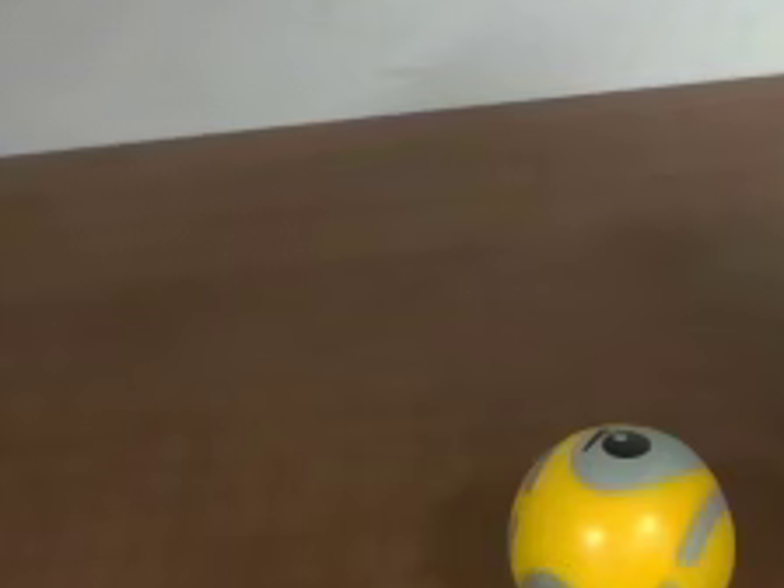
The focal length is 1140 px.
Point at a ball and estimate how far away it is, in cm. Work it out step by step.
Pixel: (621, 523)
Edges: (509, 540), (733, 540)
Apparent span = 733 - 509 = 224 px
Physical span: about 5.6 cm
Distance from the camera = focal length * physical span / apparent span = 1140 * 5.6 / 224 = 28.5 cm
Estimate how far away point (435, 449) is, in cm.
37.9
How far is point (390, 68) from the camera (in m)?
0.612
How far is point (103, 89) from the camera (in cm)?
60.8
